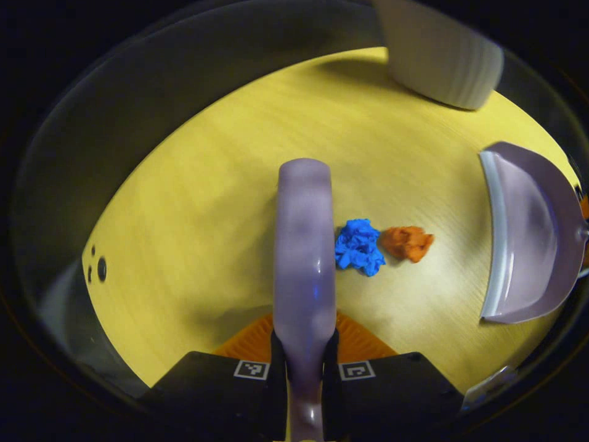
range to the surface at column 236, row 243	6.3 inches
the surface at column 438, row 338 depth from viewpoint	4.0 inches
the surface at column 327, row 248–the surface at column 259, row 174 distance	4.1 inches
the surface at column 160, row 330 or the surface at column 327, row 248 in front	the surface at column 327, row 248
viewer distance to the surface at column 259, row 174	6.9 inches
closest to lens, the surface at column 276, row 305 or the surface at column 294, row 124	the surface at column 276, row 305
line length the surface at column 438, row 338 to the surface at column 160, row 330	10.8 inches
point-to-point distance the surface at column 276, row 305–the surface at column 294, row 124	7.5 inches
